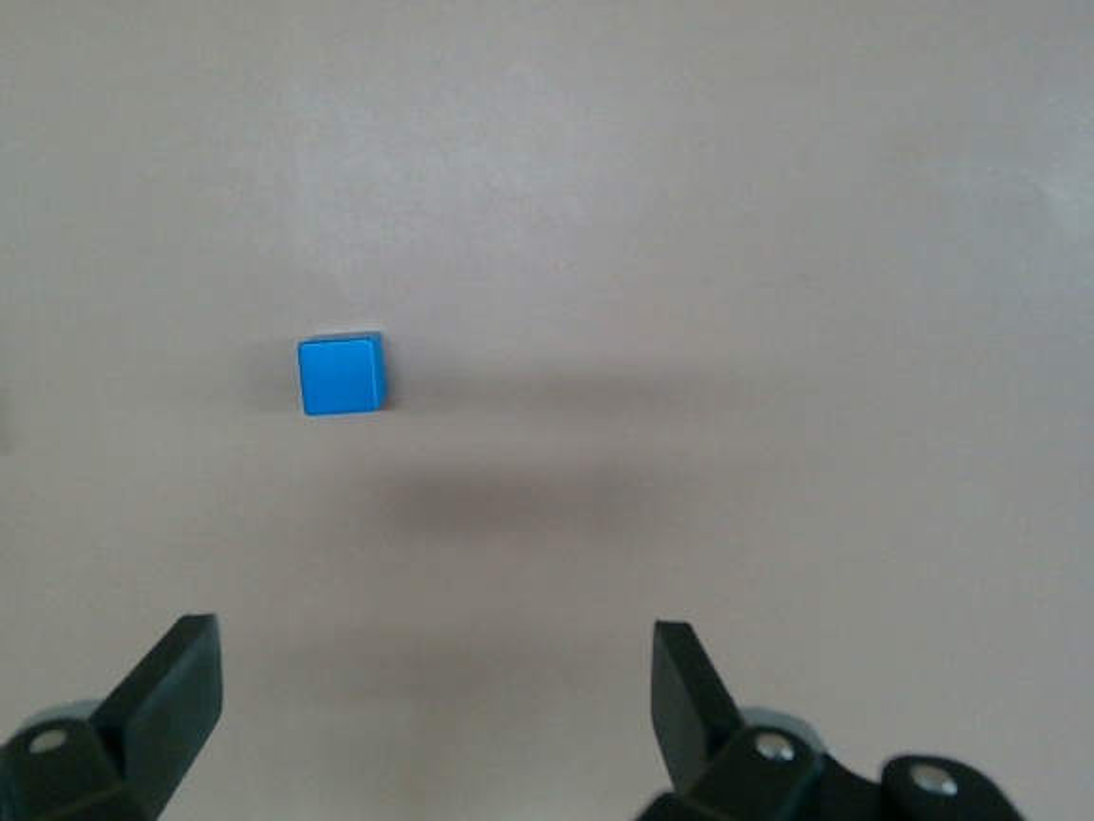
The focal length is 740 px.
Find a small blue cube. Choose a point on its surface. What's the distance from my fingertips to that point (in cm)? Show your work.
Where the fingertips would meet: pixel (442, 636), depth ≈ 16.4 cm
Small blue cube: pixel (344, 363), depth ≈ 48.7 cm
Forward = object depth - fingertip depth = 48.7 - 16.4 = 32.3 cm
Right of the fingertips ≈ -8.6 cm
Down from the fingertips ≈ -6.3 cm
Straight-line distance = √(forward² + right² + down²) = √(32.3² + (-8.6)² + (-6.3)²) = 34.0 cm
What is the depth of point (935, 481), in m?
0.559
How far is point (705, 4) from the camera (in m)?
0.503
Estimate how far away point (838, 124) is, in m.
0.517
